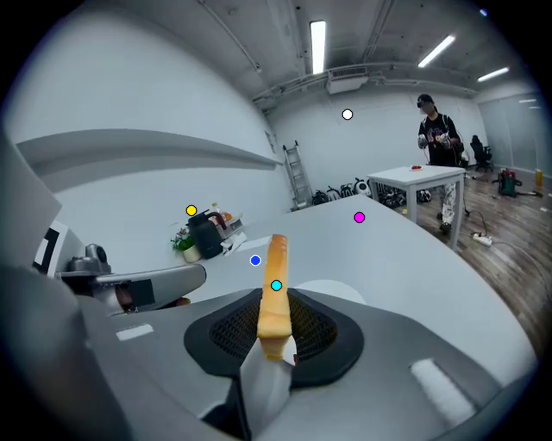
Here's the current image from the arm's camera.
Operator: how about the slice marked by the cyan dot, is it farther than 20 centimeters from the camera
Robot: No
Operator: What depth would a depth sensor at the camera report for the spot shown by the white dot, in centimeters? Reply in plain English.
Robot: That's 166.5 centimeters.
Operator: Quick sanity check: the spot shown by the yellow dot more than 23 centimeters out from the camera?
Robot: Yes
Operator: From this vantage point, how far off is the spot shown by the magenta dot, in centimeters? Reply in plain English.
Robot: That's 30.3 centimeters.
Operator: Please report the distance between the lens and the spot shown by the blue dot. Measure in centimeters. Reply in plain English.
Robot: Looks like 30.0 centimeters.
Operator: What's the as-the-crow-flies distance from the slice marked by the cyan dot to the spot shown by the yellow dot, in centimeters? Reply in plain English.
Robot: It's about 58.0 centimeters.
